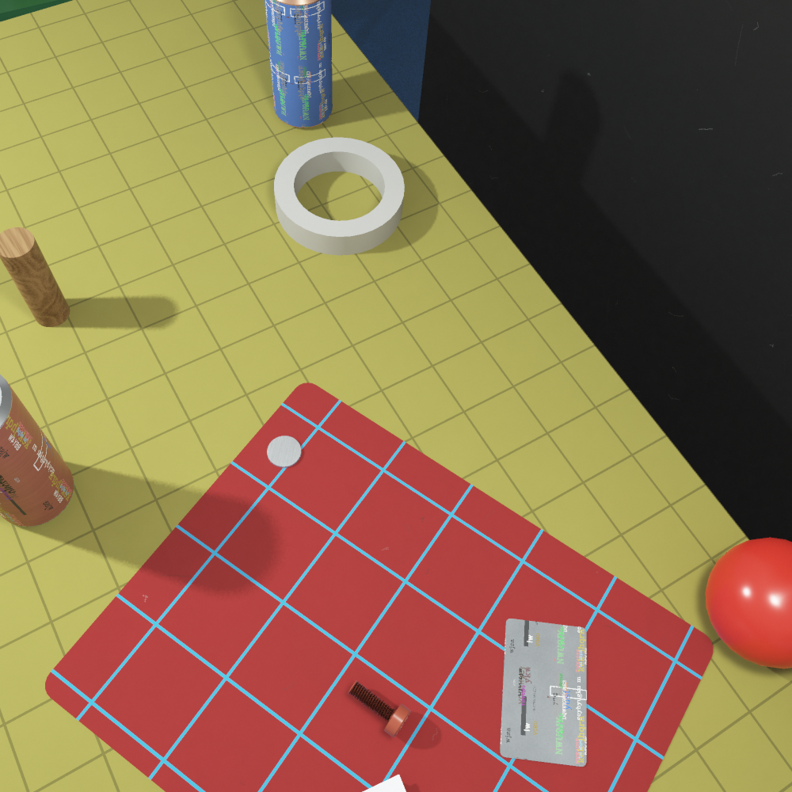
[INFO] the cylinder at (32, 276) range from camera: 594 mm
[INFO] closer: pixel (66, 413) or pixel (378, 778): pixel (378, 778)
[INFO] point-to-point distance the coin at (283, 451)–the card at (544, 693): 242 mm
